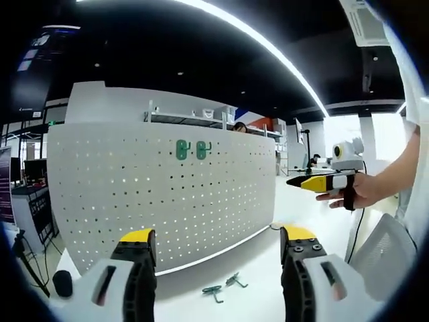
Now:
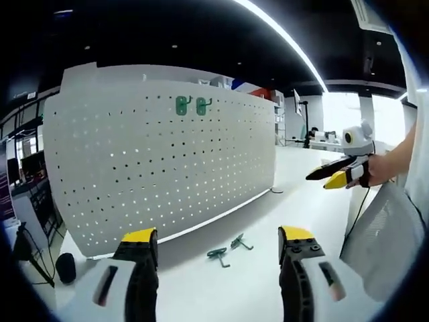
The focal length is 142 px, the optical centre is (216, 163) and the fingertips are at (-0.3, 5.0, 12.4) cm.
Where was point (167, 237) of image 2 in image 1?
[164, 270]
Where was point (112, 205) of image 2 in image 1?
[110, 228]
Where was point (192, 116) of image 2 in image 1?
[192, 160]
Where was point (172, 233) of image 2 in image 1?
[169, 267]
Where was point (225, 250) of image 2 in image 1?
[219, 288]
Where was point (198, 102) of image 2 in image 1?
[198, 147]
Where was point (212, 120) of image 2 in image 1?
[212, 162]
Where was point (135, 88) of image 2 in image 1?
[137, 129]
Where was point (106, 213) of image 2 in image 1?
[103, 235]
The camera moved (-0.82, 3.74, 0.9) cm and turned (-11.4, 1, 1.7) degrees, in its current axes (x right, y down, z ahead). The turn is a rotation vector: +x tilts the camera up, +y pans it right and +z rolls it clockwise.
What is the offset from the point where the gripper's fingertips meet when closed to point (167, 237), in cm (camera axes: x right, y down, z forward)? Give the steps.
Match in image 1: (164, 270)
Lens distortion: too large to triangulate
Depth ≈ 30.7 cm
Right of the camera ≈ -12.3 cm
Down from the camera ≈ 18.4 cm
Offset = (right, down, depth) - fingertips = (-12.3, 18.4, 30.7) - (-0.3, 5.0, 12.4) = (-12.0, 13.4, 18.3) cm
Between the fingers? no
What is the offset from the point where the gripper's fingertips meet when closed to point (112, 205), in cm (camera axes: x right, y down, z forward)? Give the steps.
Match in image 1: (110, 228)
Lens distortion: too large to triangulate
Depth ≈ 22.1 cm
Right of the camera ≈ -20.8 cm
Down from the camera ≈ 8.4 cm
Offset = (right, down, depth) - fingertips = (-20.8, 8.4, 22.1) - (-0.3, 5.0, 12.4) = (-20.5, 3.4, 9.7) cm
Between the fingers? no
